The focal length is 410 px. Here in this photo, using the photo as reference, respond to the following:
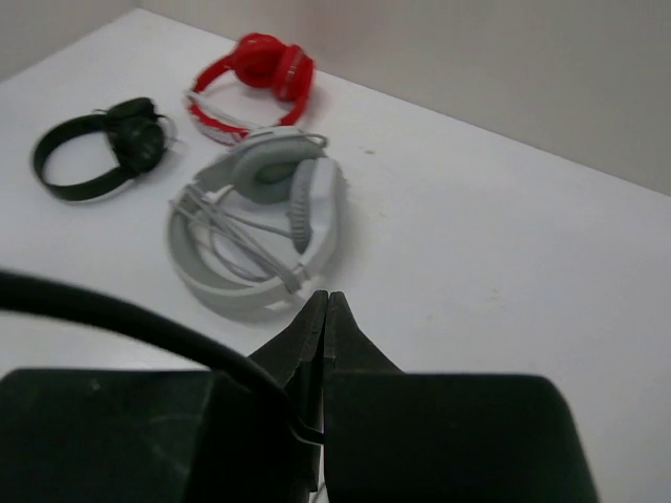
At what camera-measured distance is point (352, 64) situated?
67.5 cm

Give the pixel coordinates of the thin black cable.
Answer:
(105,304)

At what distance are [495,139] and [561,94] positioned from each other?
0.357 feet

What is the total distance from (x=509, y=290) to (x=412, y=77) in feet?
1.201

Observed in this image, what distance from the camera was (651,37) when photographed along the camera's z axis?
0.465 metres

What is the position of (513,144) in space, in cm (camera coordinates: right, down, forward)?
(26.1, -16.2, 63.4)

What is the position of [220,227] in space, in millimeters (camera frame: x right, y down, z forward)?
(-152, -25, 504)

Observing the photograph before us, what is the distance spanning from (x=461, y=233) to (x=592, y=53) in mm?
273

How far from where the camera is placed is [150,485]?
28mm

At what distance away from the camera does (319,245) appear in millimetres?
421

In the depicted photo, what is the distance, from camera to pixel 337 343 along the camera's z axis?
0.310 ft

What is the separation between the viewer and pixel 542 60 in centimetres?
53.6

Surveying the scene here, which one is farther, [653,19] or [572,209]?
[572,209]

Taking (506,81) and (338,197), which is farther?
(506,81)

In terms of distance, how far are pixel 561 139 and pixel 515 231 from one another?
182mm

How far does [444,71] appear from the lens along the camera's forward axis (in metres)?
0.611

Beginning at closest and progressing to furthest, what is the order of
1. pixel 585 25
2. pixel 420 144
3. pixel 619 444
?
pixel 619 444 → pixel 585 25 → pixel 420 144

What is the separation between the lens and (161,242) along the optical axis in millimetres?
490
